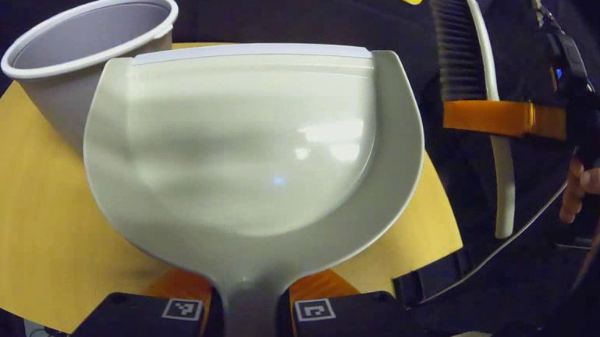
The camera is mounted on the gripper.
The camera is separated from pixel (248, 182) by 13.4 centimetres.
The camera is separated from the pale dustpan at (257, 144) by 13.4 centimetres.
The camera is separated from pixel (303, 193) by 13.8 centimetres.
The camera is separated from pixel (144, 134) by 12.0 centimetres.
